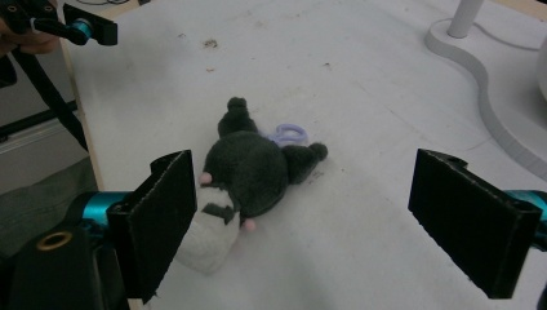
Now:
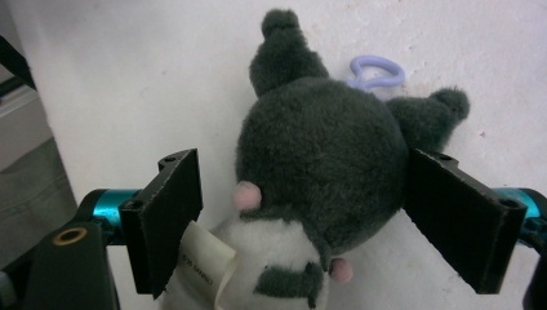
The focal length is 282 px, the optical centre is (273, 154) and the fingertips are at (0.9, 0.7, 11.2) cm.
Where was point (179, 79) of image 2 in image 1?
[179, 128]
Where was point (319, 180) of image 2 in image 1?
[237, 172]
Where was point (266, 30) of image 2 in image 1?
[229, 106]
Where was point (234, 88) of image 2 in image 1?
[210, 135]
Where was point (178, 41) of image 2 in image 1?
[182, 106]
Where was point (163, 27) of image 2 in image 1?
[174, 97]
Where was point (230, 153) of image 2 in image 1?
[202, 162]
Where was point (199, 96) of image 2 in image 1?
[190, 138]
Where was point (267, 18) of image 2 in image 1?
[230, 101]
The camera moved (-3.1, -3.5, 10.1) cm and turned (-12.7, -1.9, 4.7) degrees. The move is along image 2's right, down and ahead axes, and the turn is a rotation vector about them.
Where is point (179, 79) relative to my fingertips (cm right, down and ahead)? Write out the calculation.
Same point in image 1: (179, 128)
Lens distortion: small
With the camera's turn undone = (179, 128) rotated by (12.7, 1.9, -4.7) degrees = (181, 71)
Shift in y = 71 - 79 = -8 px, too small to triangulate
Depth by eye ≈ 17.0 cm
Right of the camera = (x - centre x) × depth / focal length = (179 - 273) × 17.0 / 282 = -5.7 cm
Down from the camera = (y - centre y) × depth / focal length = (79 - 154) × 17.0 / 282 = -4.5 cm
Offset = (right, down, depth) - fingertips = (-5.7, -4.5, 17.0) - (0.9, 0.7, 11.2) = (-6.6, -5.2, 5.8) cm
Would the fingertips close on that exact spot? no
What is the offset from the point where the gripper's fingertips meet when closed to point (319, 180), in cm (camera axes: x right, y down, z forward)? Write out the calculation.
Same point in image 1: (237, 172)
Lens distortion: small
With the camera's turn undone = (237, 172) rotated by (12.7, 1.9, -4.7) degrees = (245, 112)
Shift in x = 245 - 319 = -74 px
Pixels from centre = 245 - 273 = -28 px
Depth = (focal length × move right - pixels from centre × move ahead) / shift = (282 × (-3.1) - (-28) × 10.1) / (-74) = (-874.2 - (-282.8)) / (-74) = -591.4 / (-74) = 8.0 cm
Right of the camera = (x - centre x) × depth / focal length = (319 - 273) × 8.0 / 282 = 1.3 cm
Down from the camera = (y - centre y) × depth / focal length = (180 - 154) × 8.0 / 282 = 0.7 cm
Offset = (right, down, depth) - fingertips = (1.3, 0.7, 8.0) - (0.9, 0.7, 11.2) = (0.4, 0.0, -3.2) cm
Would the fingertips close on that exact spot? maybe
